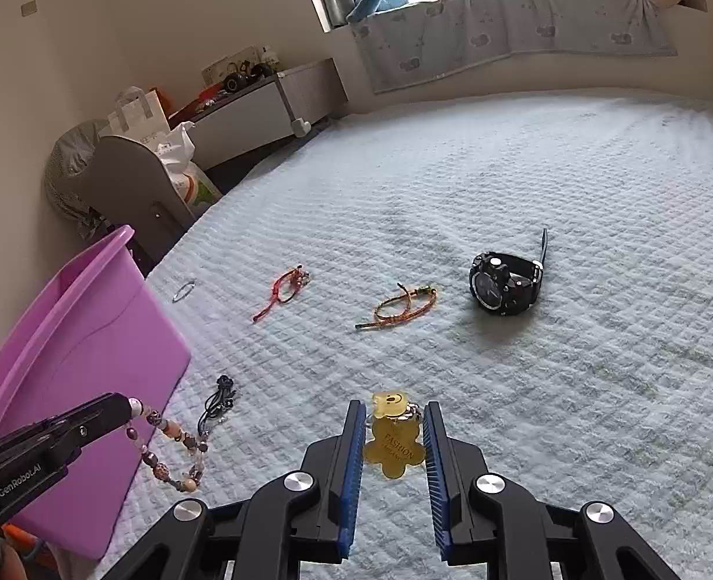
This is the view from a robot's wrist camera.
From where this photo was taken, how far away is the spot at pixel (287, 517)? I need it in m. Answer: 0.060
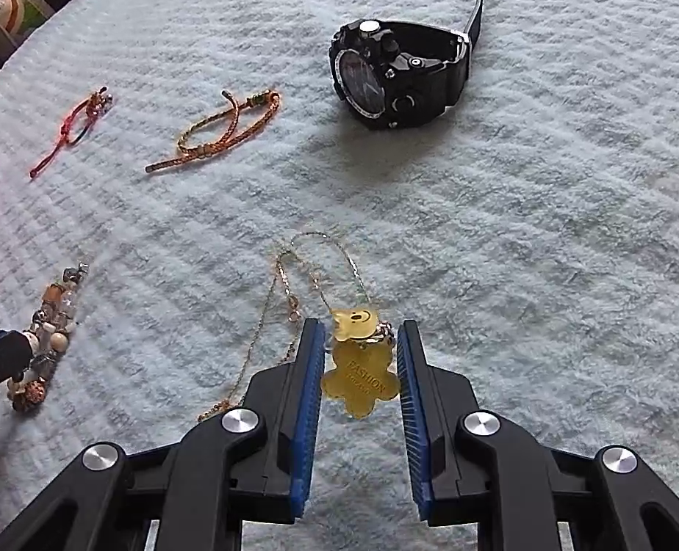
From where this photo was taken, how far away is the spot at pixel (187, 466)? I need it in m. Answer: 0.065
